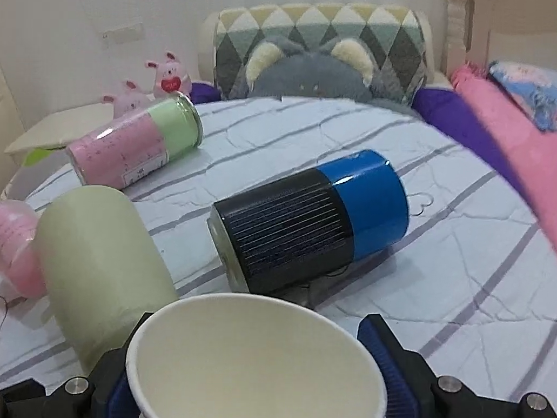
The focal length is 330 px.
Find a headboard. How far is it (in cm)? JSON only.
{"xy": [487, 21], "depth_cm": 75.6}
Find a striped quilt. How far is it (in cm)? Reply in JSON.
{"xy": [471, 289], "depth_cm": 18.1}
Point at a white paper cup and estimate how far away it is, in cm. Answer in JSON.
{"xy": [255, 397], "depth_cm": 11.0}
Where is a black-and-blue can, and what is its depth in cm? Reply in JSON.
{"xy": [297, 228], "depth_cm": 17.3}
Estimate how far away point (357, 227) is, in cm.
17.9
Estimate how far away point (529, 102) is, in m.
0.65
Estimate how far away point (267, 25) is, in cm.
89.7
